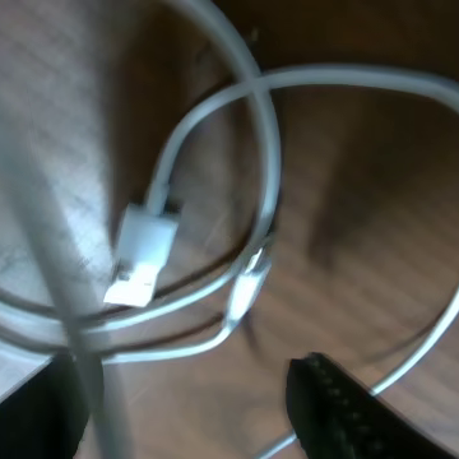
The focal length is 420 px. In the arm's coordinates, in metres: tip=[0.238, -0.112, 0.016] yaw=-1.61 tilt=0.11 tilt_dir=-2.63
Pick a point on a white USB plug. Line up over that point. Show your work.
White USB plug: pixel (145, 236)
Where the gripper would land: (184, 297)
Error right in the image ≈ -0.010 m
Error up in the image ≈ 0.022 m
Image right, in the arm's axes = (cos(yaw), sin(yaw)) = (cos(-1.61), sin(-1.61)) = (-0.039, -0.999)
Image up, in the arm's axes = (-sin(yaw), cos(yaw)) = (0.999, -0.039)
Move = error right · image right + error up · image up = -0.010 · (-0.039, -0.999) + 0.022 · (0.999, -0.039) = (0.022, 0.009) m
New position = tip + move = (0.238, -0.112) + (0.022, 0.009) = (0.260, -0.103) m
Distance to move = √(0.022² + 0.009²) = 0.024 m
Lined up to begin with (within 0.02 m)? 0.024 ≥ 0.02, so no
